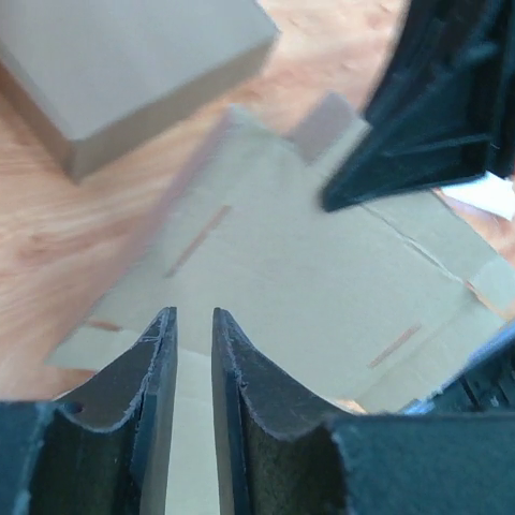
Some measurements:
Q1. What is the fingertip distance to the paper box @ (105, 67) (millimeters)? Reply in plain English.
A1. The separation between the fingertips and the paper box @ (105, 67) measures 318 millimeters.

